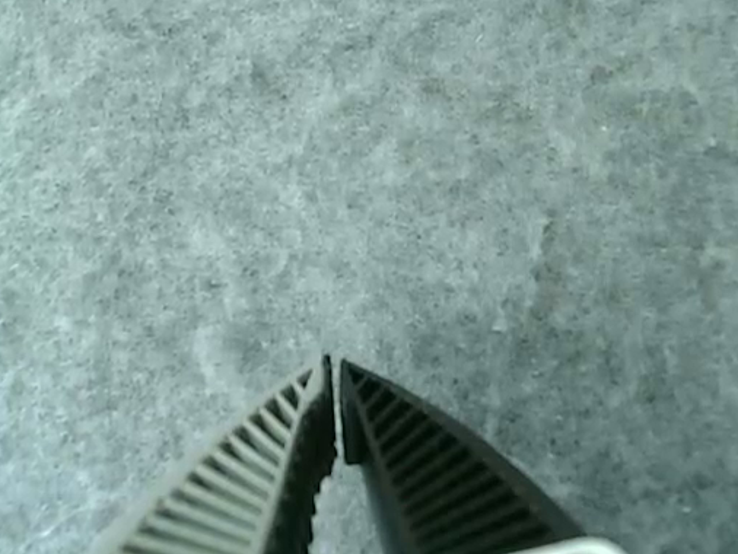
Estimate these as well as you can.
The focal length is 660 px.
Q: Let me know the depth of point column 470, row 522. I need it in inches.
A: about 3.4 in
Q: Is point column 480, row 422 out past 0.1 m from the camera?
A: yes
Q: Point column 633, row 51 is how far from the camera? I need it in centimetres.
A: about 17.2 cm
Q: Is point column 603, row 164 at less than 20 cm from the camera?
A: yes
